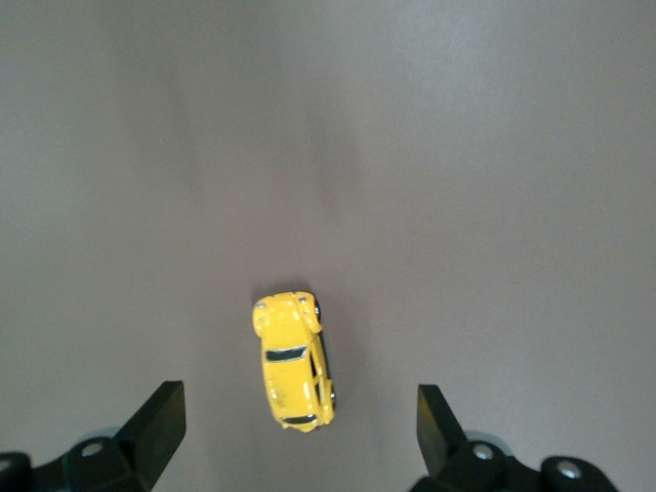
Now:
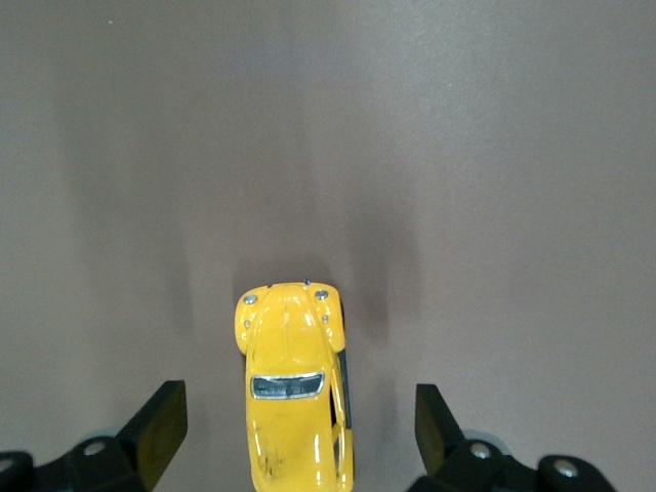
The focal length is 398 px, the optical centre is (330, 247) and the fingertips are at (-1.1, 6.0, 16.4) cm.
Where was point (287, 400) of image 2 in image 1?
[285, 362]
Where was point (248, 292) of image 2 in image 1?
[259, 300]
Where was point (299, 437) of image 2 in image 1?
[294, 382]
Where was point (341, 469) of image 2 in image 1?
[323, 402]
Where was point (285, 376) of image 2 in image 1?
[284, 349]
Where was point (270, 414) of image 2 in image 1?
[276, 370]
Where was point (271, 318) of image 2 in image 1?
[274, 315]
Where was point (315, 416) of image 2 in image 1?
[302, 371]
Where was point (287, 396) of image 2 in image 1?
[285, 360]
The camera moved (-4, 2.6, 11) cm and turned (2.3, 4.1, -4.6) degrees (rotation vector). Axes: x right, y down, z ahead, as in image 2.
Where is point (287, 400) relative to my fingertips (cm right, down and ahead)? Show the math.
In image 1: (285, 362)
Lens distortion: small
With the camera's turn undone = (285, 362) rotated by (-2.3, -4.1, 4.6) degrees = (245, 376)
Disparity in x = 245 − 287 = -42 px
Pixels from centre = 245 − 330 = -85 px
Depth = (focal length × move right − pixels from centre × move ahead) ÷ disparity = (398 × (-4) − (-85) × 11) ÷ (-42) = (-1592 − (-935)) ÷ (-42) = -657 ÷ (-42) = 15.6 cm
Right of the camera = (x − centre x) × depth ÷ focal length = (287 − 330) × 15.6 ÷ 398 = -1.7 cm
Down from the camera = (y − centre y) × depth ÷ focal length = (400 − 247) × 15.6 ÷ 398 = 6.0 cm
Offset = (right, down, depth) − fingertips = (-1.7, 6.0, 15.6) − (-1.1, 6.0, 16.4) = (-0.6, 0.0, -0.8) cm
Between the fingers? yes
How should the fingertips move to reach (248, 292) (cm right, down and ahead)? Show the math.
In image 1: (259, 300)
Lens distortion: small
With the camera's turn undone = (259, 300) rotated by (-2.3, -4.1, 4.6) degrees = (224, 310)
Disparity in x = 224 − 248 = -24 px
Pixels from centre = 224 − 330 = -106 px
Depth = (focal length × move right − pixels from centre × move ahead) ÷ disparity = (398 × (-4) − (-106) × 11) ÷ (-24) = (-1592 − (-1166)) ÷ (-24) = -426 ÷ (-24) = 17.8 cm
Right of the camera = (x − centre x) × depth ÷ focal length = (248 − 330) × 17.8 ÷ 398 = -3.7 cm
Down from the camera = (y − centre y) × depth ÷ focal length = (292 − 247) × 17.8 ÷ 398 = 2.0 cm
Offset = (right, down, depth) − fingertips = (-3.7, 2.0, 17.8) − (-1.1, 6.0, 16.4) = (-2.6, -4.0, 1.4) cm
Between the fingers? no
